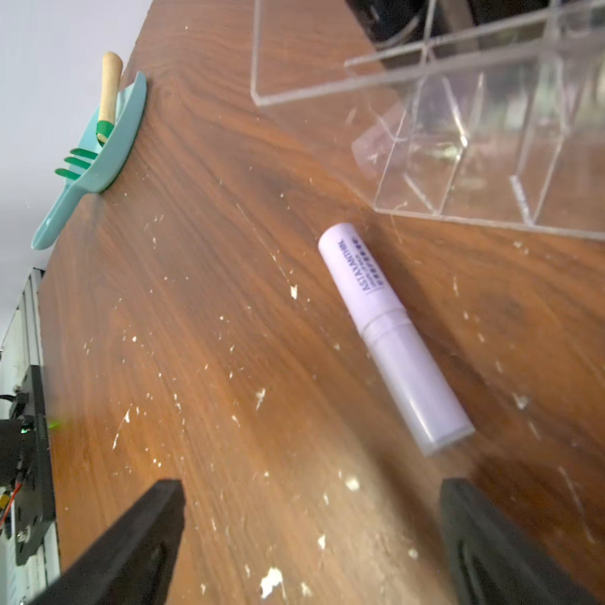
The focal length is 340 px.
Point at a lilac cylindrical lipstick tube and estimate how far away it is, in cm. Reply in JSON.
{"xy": [426, 400], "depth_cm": 10.2}
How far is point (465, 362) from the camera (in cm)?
11.2
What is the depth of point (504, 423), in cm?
10.1
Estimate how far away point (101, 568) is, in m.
0.060
